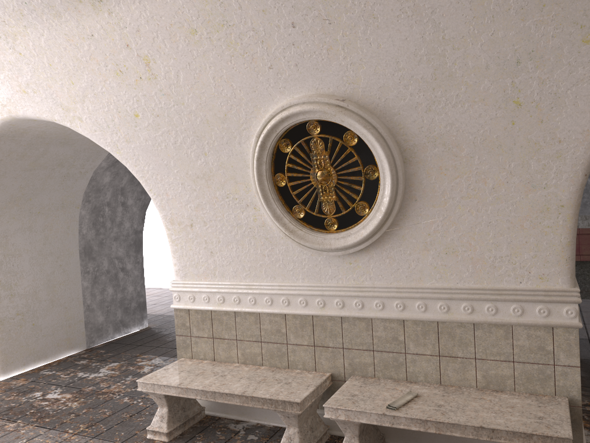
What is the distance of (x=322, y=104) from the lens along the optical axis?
3.55m

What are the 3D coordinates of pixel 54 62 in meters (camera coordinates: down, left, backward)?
(-1.30, 1.96, -4.17)

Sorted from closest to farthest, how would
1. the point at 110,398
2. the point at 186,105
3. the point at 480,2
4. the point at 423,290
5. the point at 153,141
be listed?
the point at 480,2 < the point at 423,290 < the point at 186,105 < the point at 153,141 < the point at 110,398

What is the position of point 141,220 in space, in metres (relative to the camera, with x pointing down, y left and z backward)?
(-0.01, 2.46, -8.19)

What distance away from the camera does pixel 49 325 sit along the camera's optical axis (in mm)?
6665

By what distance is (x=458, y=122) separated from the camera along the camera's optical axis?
3.34 m

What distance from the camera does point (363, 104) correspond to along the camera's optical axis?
3.52 m

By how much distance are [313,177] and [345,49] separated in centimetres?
99

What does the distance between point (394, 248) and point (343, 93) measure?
1195 mm

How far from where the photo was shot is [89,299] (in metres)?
7.25

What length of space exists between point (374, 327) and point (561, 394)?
1325mm

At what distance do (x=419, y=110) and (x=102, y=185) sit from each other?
5.20 meters

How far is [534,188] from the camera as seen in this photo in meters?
3.31

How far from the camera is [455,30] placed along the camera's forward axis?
9.97ft

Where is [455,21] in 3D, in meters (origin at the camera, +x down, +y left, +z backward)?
(-1.18, -0.94, -3.00)

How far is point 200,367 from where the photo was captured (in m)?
4.46

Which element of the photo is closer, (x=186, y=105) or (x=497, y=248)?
(x=497, y=248)

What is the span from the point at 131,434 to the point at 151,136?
8.37 feet

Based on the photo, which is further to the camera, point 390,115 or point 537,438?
point 390,115

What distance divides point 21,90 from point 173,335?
4242mm

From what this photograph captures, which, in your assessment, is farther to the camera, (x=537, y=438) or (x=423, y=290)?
(x=423, y=290)

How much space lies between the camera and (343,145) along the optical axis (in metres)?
4.24

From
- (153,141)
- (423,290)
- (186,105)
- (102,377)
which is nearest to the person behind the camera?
(423,290)
